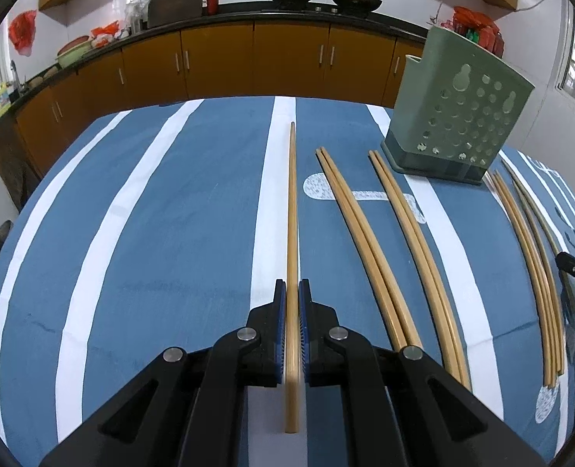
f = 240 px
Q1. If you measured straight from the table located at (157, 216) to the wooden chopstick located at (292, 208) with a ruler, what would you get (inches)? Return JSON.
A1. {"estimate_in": 3.9}

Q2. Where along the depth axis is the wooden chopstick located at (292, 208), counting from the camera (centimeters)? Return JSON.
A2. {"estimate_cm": 16.7}

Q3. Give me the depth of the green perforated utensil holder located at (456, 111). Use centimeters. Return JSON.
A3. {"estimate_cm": 14.6}

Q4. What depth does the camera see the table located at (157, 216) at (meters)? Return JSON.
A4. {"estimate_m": 0.159}

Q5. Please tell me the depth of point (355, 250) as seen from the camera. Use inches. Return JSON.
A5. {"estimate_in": 5.9}

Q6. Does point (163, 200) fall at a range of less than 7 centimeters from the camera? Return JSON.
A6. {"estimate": false}

